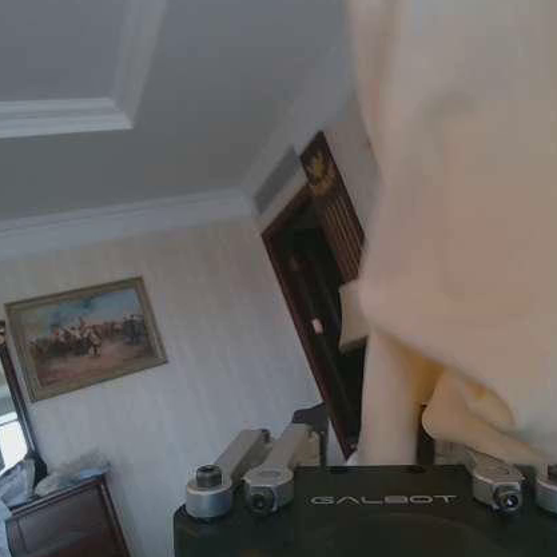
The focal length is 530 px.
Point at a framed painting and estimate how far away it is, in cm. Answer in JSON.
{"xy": [86, 333], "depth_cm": 328.9}
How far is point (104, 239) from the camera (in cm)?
352.4
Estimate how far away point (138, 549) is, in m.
3.07
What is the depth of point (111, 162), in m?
3.03
